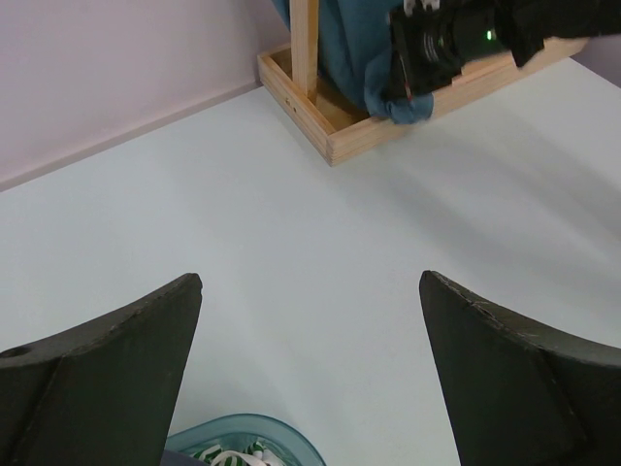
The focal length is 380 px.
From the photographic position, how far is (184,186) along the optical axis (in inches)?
21.19

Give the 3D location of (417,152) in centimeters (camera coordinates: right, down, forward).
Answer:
(15.7, -12.6, 57.3)

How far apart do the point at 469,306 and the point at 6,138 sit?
64.5 centimetres

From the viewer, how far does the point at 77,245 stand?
487 mm

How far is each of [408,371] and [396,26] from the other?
36.8cm

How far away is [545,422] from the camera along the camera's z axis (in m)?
0.070

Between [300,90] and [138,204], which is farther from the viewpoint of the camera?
[300,90]

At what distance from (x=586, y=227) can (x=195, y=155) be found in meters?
0.560

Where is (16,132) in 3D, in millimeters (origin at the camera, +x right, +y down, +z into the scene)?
(-413, -144, 522)

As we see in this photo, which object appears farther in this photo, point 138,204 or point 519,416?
point 138,204

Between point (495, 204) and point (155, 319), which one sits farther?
point (495, 204)

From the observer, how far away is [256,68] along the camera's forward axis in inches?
26.34

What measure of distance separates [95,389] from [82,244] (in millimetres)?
483

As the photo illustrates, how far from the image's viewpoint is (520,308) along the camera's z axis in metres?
0.445

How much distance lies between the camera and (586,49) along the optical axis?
72.1cm

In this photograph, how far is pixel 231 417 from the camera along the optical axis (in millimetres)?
310

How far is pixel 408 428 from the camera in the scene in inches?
14.93
